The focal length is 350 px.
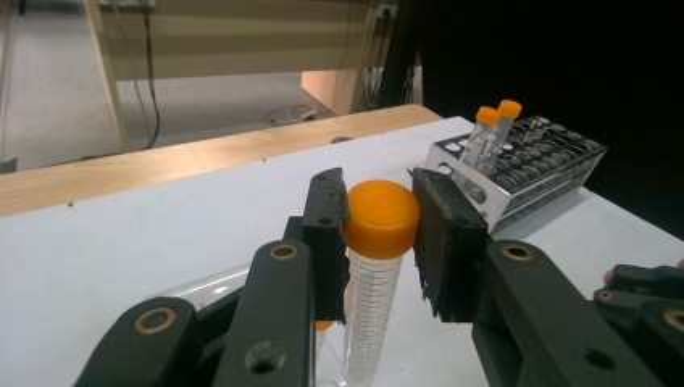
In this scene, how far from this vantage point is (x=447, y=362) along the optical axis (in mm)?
263

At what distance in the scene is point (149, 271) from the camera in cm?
28.2

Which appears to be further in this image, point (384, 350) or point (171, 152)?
point (171, 152)

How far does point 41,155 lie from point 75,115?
36.5cm

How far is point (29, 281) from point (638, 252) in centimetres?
59.8

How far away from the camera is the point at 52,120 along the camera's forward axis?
1.629m

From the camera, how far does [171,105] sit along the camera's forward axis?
6.287 ft

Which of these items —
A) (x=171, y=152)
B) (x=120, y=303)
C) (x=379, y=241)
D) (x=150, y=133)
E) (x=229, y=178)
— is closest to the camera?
(x=379, y=241)

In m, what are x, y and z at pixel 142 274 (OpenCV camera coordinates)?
(-0.159, 0.065, 0.279)

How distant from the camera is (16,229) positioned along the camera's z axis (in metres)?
0.293

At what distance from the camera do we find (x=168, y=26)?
127.1cm

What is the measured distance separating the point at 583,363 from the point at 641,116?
111.3cm

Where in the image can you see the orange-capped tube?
[376,242]

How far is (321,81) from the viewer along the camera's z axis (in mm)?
2187

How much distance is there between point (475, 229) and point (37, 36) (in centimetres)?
335.2

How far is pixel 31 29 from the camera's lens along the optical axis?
2485 mm

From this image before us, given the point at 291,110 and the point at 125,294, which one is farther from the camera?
the point at 291,110

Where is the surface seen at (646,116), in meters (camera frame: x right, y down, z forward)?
(0.753, -0.190, 0.859)
